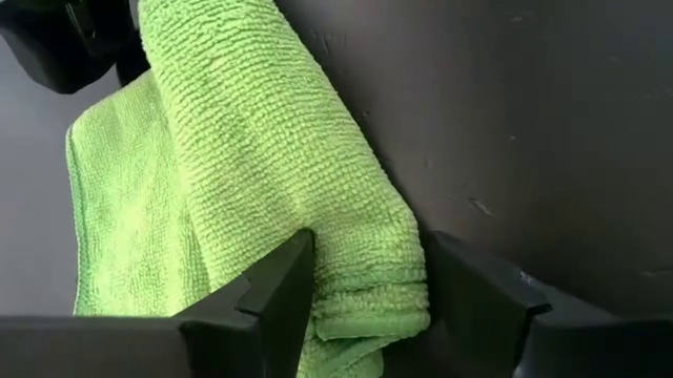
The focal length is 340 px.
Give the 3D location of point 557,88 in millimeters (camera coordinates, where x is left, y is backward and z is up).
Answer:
(-60, -93, 29)

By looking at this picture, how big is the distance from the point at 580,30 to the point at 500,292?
0.079 metres

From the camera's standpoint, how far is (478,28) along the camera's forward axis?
0.106 m

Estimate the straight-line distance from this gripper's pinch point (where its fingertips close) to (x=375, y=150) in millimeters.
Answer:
33

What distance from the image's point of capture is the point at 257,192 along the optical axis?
0.113 m

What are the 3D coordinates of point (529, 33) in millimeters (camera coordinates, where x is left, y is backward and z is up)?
(-56, -99, 47)

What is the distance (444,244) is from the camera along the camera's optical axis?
9.3 cm

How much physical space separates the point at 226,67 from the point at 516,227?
0.104m

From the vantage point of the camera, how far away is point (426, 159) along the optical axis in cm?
10.3

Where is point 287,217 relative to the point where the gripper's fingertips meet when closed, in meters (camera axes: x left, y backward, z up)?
(0.027, -0.001, 0.011)

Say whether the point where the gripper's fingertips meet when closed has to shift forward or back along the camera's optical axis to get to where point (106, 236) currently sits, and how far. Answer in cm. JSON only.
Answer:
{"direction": "forward", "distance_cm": 5.7}

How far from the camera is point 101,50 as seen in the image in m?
0.184

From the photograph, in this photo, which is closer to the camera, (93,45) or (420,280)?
(420,280)

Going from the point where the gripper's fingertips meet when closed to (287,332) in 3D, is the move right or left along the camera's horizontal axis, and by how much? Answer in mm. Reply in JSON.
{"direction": "left", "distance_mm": 21}

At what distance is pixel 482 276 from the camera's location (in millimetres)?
73

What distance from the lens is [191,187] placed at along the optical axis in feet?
0.387

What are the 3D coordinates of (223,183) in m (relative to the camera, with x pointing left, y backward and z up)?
(0.039, -0.115, 0.003)

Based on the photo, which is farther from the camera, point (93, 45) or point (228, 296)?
point (93, 45)

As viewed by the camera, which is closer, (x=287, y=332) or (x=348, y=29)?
(x=287, y=332)

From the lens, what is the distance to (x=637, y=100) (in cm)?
8.5

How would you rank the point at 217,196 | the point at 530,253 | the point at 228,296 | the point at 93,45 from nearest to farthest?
the point at 228,296
the point at 530,253
the point at 217,196
the point at 93,45

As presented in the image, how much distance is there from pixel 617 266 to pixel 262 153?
0.334 ft

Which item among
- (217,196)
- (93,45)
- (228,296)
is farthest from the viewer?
(93,45)

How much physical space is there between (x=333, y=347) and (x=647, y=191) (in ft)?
0.301

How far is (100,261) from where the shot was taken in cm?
16.5

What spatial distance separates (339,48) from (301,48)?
14 mm

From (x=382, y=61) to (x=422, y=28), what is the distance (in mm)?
17
